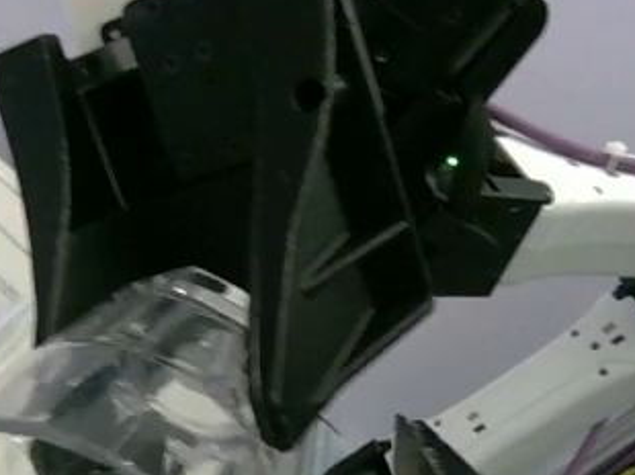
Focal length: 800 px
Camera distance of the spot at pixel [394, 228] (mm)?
205 millimetres
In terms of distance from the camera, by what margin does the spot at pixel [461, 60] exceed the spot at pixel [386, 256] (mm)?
80 millimetres
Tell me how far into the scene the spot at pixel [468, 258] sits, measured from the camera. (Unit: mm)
331 millimetres
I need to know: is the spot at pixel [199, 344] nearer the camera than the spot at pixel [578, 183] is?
yes
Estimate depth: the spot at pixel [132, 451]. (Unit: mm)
122 millimetres
